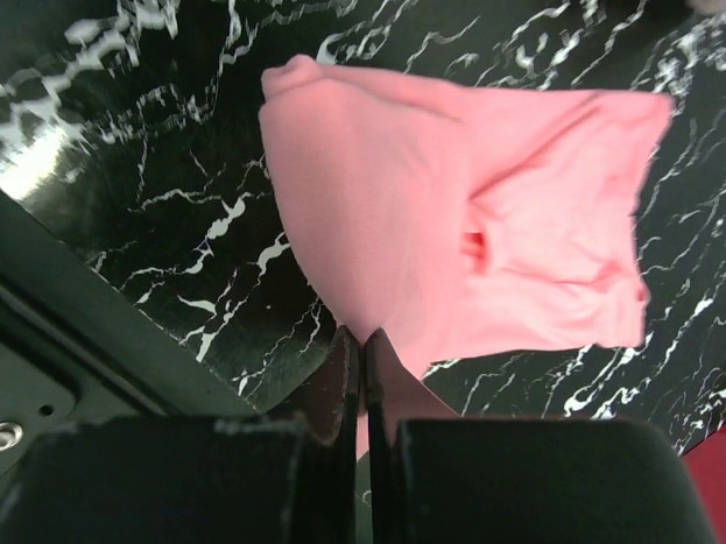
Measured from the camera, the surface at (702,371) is 473 millimetres away.
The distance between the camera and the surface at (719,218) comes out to 444 millimetres.
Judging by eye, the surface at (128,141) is 244 millimetres from the camera.
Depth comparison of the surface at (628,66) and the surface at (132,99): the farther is the surface at (628,66).
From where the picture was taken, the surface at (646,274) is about 416 millimetres away.
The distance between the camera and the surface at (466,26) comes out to 308 millimetres.
